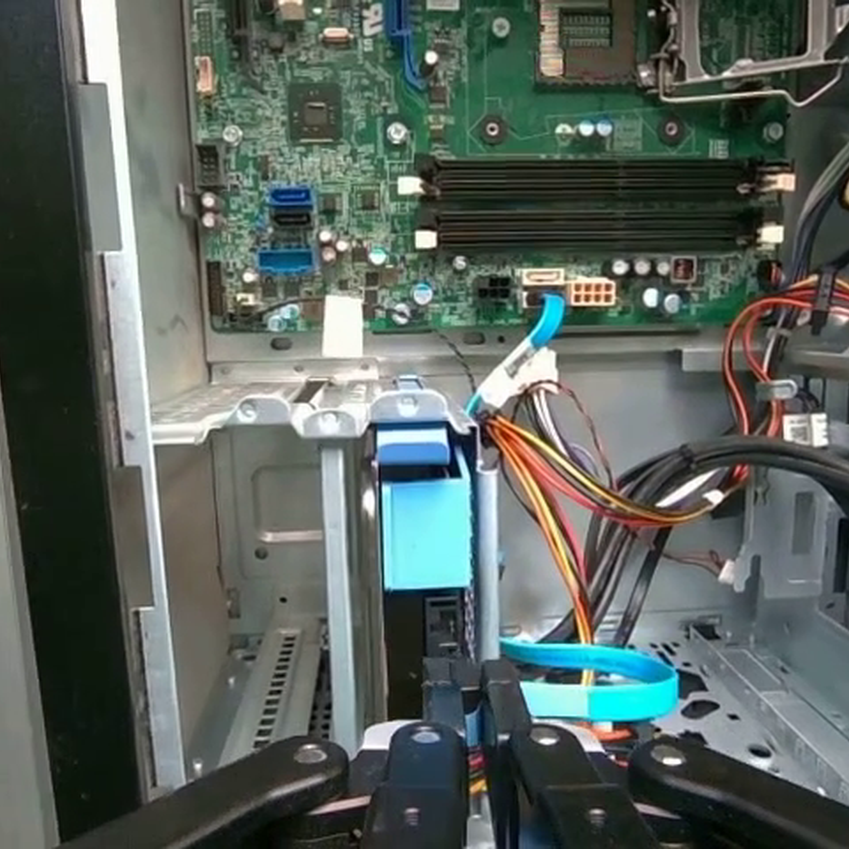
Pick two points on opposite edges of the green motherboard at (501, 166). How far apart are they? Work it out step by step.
Real size: about 22.8 cm
Endpoints: (197, 166), (763, 166)
Apparent size = 763 - 197 = 566 px
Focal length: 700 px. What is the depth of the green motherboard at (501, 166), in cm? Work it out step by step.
Distance = focal length * real size / apparent size = 700 * 22.8 / 566 = 28.2 cm
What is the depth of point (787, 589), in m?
0.28
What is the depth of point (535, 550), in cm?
33.1
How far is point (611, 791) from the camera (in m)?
0.09
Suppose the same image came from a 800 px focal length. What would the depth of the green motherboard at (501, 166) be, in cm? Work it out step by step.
Distance = focal length * real size / apparent size = 800 * 22.8 / 566 = 32.2 cm
